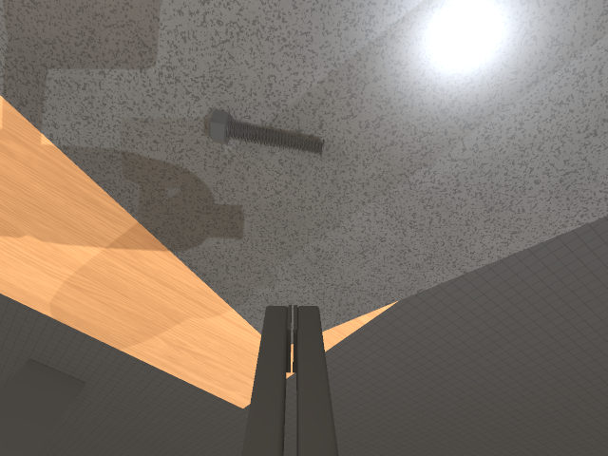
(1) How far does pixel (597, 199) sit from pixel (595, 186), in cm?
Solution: 1.2 cm
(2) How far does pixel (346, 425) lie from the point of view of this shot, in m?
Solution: 1.902 m
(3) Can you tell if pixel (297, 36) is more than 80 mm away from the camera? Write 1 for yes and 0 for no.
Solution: 1
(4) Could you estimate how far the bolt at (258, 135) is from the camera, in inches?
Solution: 8.0 in
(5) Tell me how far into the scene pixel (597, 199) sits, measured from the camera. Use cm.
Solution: 22.5 cm
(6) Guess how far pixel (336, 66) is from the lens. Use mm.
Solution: 191 mm
